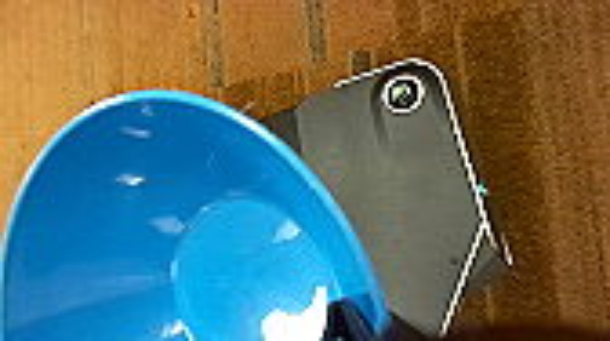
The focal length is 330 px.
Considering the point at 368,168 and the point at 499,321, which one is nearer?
the point at 368,168

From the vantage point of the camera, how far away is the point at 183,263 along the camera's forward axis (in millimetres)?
180

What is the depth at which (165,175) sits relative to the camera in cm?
16.1

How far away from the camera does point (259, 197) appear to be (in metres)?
0.159

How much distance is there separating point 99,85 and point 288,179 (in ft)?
4.460

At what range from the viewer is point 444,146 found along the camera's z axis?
464 mm

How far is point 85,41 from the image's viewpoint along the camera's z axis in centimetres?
126.0

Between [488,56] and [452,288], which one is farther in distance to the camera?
[488,56]

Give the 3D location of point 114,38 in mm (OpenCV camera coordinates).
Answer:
(-686, -480, 1184)

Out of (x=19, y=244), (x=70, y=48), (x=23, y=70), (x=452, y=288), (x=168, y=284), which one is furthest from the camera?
(x=23, y=70)

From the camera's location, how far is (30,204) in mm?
146

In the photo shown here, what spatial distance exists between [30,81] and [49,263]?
1713mm

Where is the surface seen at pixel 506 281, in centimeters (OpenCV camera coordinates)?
(39.4, 21.6, 63.8)

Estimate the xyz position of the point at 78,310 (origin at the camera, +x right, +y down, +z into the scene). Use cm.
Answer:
(-11.0, 6.9, 16.0)

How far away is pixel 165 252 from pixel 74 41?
149.4cm

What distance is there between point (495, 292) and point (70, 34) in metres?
1.659

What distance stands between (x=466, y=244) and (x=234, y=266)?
368mm

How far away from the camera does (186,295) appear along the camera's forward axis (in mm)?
179

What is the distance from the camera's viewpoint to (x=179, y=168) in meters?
0.159

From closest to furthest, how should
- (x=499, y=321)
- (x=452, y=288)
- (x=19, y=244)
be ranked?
(x=19, y=244)
(x=452, y=288)
(x=499, y=321)

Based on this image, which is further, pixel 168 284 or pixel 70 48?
pixel 70 48

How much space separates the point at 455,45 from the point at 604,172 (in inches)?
14.16

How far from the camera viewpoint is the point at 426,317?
0.446m
